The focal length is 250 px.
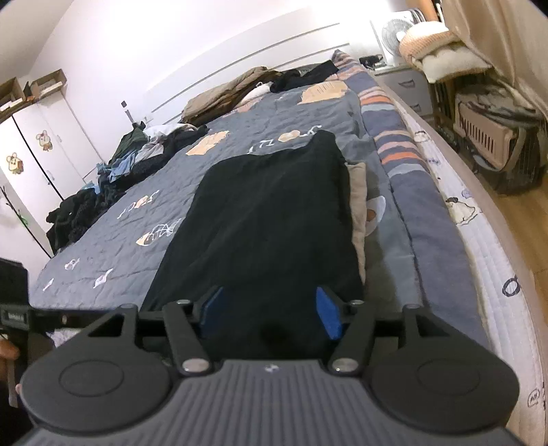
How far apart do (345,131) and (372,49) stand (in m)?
1.36

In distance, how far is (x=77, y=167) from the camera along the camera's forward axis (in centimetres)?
218.5

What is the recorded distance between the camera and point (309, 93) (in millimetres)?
880

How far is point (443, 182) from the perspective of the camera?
0.30 metres

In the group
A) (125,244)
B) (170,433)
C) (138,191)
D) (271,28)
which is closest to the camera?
(170,433)

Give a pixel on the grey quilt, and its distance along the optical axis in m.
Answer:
(137, 220), 0.673 m

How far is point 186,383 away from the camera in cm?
5.0

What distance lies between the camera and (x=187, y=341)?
6.7 centimetres

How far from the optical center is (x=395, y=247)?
0.22 metres

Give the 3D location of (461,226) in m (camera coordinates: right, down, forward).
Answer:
(0.217, -0.006, 0.232)

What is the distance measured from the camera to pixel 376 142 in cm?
40.5

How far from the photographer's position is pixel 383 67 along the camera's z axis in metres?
1.20

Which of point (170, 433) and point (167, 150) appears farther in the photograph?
point (167, 150)

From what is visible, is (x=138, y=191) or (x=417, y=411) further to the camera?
(x=138, y=191)

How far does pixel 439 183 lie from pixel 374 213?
0.14 m

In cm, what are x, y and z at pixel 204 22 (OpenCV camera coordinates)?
(-49.6, -155.6, 138.8)

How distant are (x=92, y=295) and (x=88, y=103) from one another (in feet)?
8.92

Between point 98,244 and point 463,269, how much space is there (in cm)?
90.4
